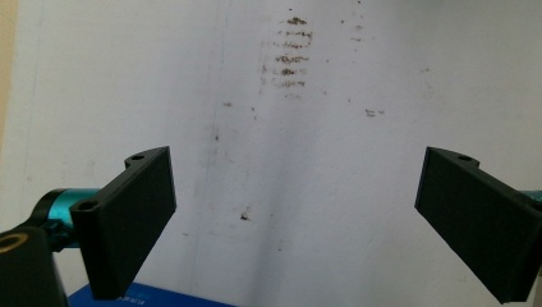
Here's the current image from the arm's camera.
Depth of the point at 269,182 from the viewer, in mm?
245 mm
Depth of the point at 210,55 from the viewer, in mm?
247 mm
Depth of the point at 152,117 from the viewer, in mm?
253 mm
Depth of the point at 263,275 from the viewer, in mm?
247 mm
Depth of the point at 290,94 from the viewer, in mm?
243 mm
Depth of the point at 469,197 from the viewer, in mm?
79 mm
